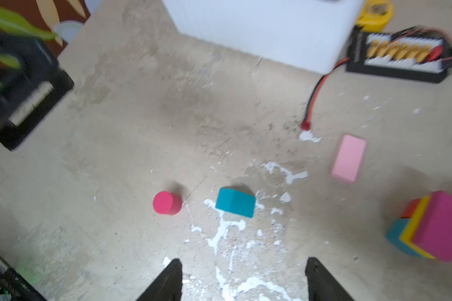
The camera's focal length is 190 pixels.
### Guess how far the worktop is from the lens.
Its depth is about 332mm.

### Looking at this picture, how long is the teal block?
close to 56mm

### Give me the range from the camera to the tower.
That's 185mm.

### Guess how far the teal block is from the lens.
The teal block sits about 252mm away.

